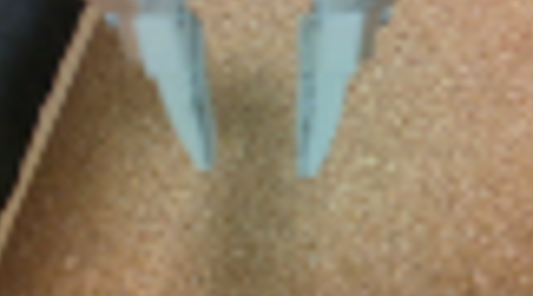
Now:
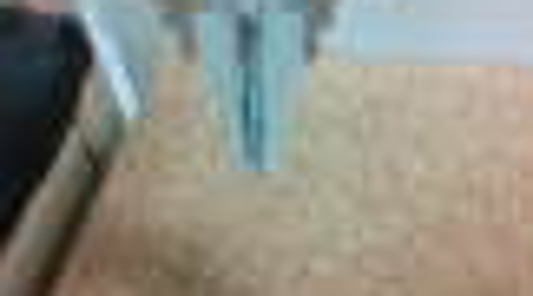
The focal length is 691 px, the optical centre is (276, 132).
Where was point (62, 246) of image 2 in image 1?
out of view
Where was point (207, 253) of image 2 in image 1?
out of view
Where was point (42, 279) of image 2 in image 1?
out of view
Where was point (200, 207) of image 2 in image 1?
out of view
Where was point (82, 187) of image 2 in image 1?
out of view
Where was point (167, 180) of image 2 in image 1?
out of view
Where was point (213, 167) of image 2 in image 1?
out of view
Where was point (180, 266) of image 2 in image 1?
out of view
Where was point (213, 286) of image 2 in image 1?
out of view
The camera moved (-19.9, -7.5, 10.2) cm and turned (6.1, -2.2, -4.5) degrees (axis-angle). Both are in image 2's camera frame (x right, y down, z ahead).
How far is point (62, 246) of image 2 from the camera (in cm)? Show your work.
Match in image 1: out of view, so can't triangulate
Depth by eye ≈ 35.7 cm
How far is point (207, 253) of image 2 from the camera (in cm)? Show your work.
Match in image 1: out of view, so can't triangulate
Depth by eye ≈ 34.0 cm
